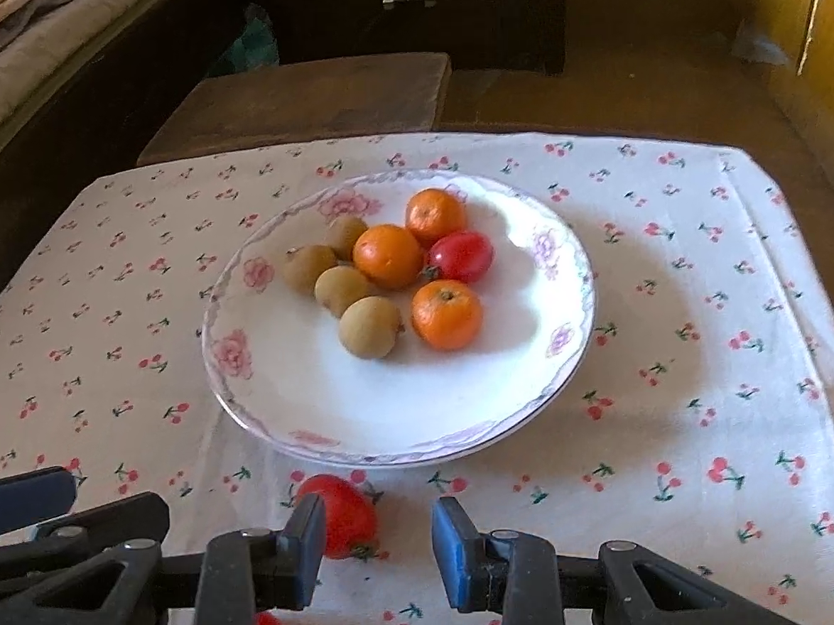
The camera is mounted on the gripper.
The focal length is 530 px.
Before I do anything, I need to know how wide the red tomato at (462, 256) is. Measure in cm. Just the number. 3.2
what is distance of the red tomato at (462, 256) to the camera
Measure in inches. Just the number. 9.9
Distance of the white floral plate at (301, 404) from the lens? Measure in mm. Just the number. 242
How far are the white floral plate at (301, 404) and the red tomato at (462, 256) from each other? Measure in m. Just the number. 0.105
